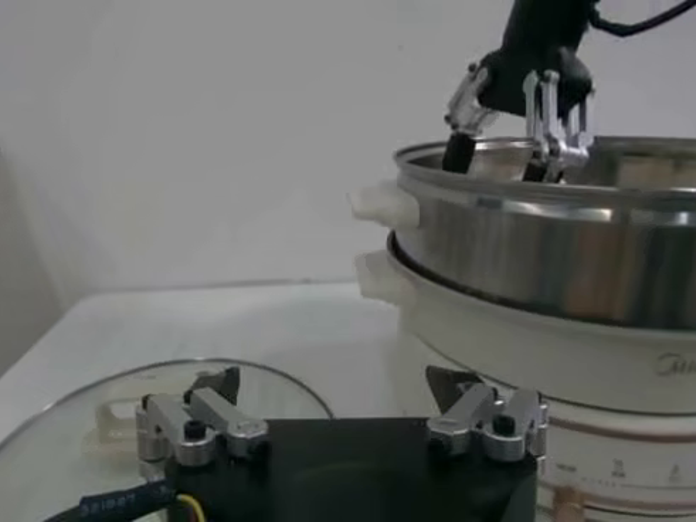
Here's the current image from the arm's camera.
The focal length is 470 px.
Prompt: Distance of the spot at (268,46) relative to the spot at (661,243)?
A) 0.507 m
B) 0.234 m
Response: A)

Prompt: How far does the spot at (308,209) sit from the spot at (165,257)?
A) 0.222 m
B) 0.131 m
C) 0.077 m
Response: A)

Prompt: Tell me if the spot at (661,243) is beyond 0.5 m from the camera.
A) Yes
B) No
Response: B)

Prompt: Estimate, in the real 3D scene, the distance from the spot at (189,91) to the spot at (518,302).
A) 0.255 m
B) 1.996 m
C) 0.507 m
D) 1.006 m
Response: C)

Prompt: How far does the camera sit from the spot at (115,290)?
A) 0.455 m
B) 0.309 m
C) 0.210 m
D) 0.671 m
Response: D)

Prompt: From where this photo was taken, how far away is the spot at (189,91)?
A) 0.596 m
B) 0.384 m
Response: A)

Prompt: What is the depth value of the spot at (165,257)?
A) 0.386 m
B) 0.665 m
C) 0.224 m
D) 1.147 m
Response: B)

